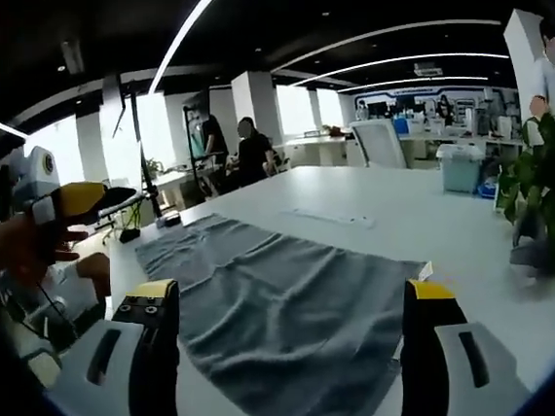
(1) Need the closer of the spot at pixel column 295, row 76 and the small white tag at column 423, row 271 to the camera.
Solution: The small white tag at column 423, row 271.
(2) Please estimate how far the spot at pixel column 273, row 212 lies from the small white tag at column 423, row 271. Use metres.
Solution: About 0.49 metres.
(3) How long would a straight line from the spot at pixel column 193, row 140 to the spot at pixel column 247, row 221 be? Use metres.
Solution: About 1.62 metres.
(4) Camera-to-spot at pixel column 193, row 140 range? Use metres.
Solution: About 1.89 metres.
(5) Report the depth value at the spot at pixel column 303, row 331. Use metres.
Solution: About 0.24 metres.
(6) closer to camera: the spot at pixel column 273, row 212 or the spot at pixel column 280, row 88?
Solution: The spot at pixel column 273, row 212.
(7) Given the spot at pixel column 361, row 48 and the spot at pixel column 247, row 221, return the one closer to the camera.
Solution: The spot at pixel column 247, row 221.
